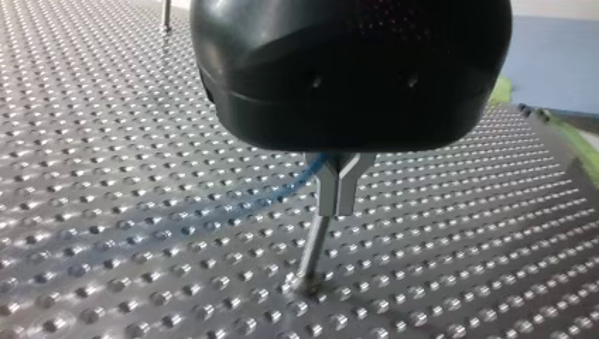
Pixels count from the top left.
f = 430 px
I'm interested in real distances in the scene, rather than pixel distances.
[INFO] dist point (76, 47) to point (547, 65): 0.808 m
[INFO] point (534, 167) distance to camera: 0.458 m
[INFO] point (206, 102) vs point (547, 65) nearer camera: Point (206, 102)
[INFO] foreground pick, point (76, 47) vs point (277, 263): Point (277, 263)
